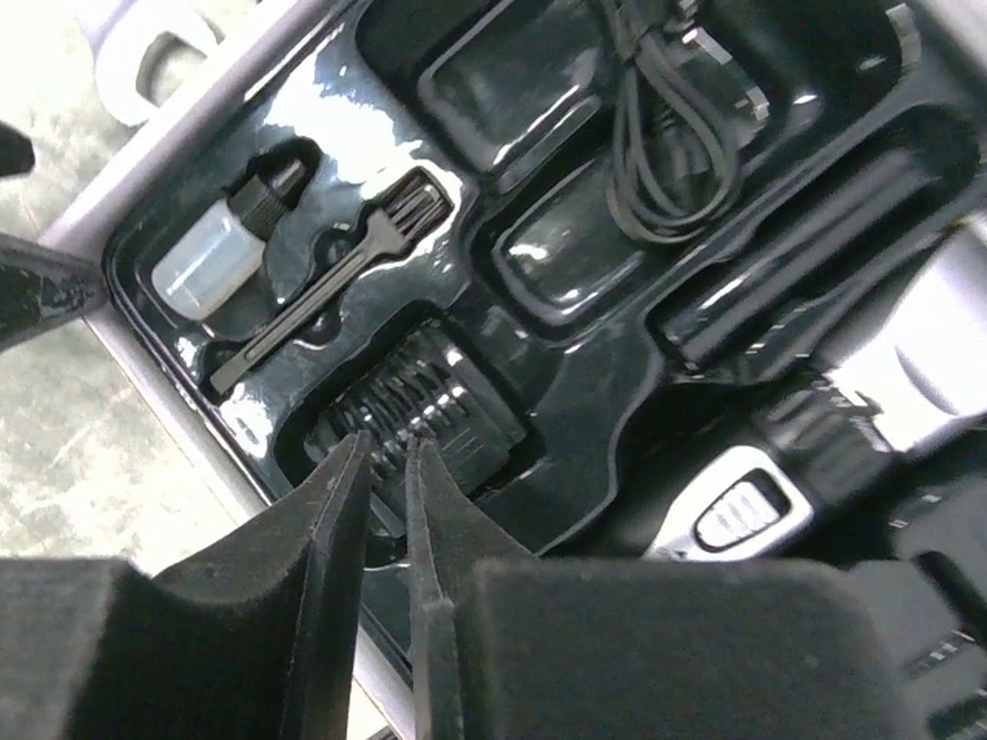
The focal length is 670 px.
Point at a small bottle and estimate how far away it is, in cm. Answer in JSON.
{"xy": [210, 261], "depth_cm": 18.3}
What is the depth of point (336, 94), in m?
0.17
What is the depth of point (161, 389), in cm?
18.6
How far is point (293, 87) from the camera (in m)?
0.17
